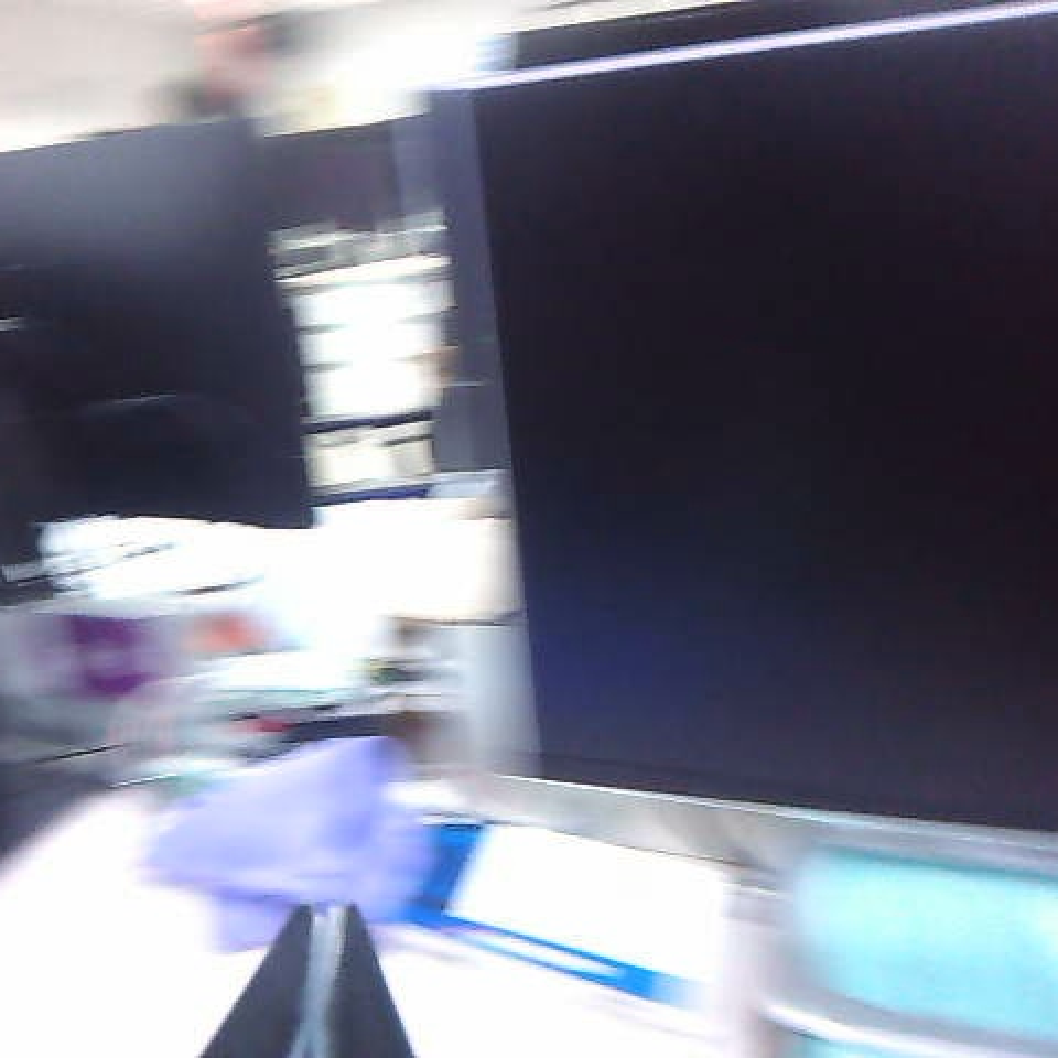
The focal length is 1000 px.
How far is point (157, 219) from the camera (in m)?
0.722
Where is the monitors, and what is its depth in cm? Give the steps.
Pixel: (803, 422)
Opposite edges: (785, 51), (785, 803)
Size in pixels = 803 − 51 = 752 px
Physical size ≈ 30.9 cm
Distance = focal length × physical size / size in pixels = 1000 × 30.9 / 752 = 41.1 cm
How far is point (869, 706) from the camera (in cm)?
42.5
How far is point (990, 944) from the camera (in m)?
0.467
